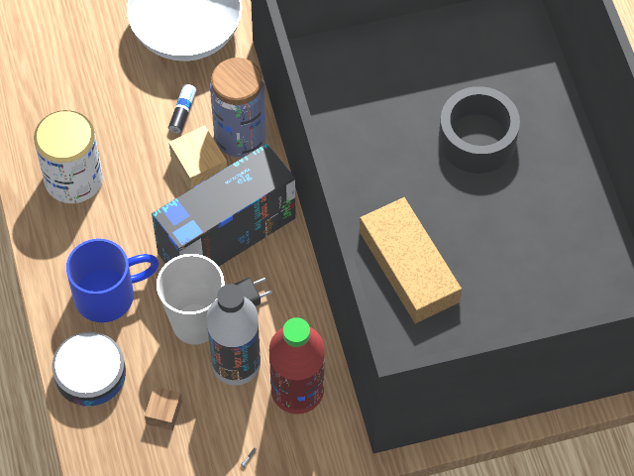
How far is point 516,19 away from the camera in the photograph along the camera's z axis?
8.166 feet

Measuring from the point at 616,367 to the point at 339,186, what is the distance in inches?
17.11

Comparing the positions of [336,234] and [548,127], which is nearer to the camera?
[336,234]

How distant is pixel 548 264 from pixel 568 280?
32 millimetres

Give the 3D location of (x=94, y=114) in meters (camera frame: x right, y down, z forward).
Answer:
(-0.287, -0.159, 2.421)

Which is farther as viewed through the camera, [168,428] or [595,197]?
[595,197]

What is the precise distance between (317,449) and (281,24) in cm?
50.3

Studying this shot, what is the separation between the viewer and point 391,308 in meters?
2.287

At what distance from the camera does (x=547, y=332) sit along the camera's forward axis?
2033mm

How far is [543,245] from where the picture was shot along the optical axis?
2.329 m

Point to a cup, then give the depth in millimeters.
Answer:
(189, 293), 2266 millimeters

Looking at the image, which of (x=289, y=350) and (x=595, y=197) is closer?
(x=289, y=350)

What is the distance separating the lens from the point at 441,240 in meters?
2.332

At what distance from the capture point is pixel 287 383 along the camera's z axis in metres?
2.149

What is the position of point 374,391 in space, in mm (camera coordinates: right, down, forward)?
(64, 168, 2064)

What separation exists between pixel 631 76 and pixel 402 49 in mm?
377

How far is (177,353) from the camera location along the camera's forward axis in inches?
89.04

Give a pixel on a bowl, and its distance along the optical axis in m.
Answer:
[183, 26], 2.481 m

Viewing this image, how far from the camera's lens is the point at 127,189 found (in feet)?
7.770
